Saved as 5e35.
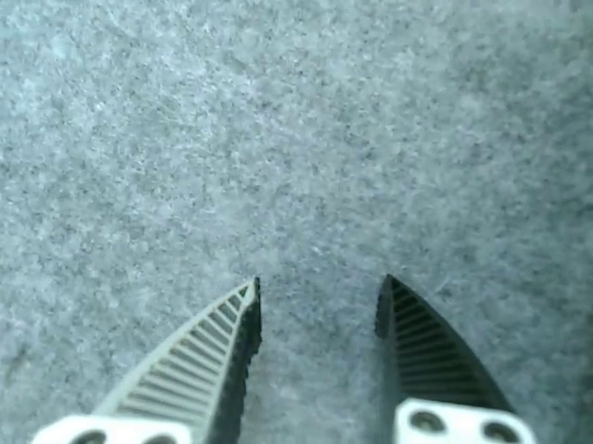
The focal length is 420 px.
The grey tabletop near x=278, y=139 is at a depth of 12.5 centimetres.
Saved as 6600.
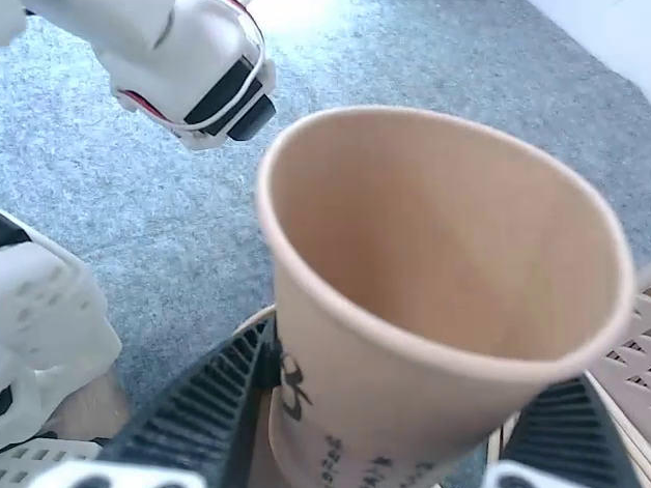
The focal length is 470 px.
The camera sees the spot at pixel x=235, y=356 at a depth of 10.7 centimetres.
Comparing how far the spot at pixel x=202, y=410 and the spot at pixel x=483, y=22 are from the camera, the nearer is the spot at pixel x=202, y=410.
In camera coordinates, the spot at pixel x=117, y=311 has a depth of 26.5 centimetres.
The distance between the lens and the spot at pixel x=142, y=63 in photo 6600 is 17.7 centimetres.
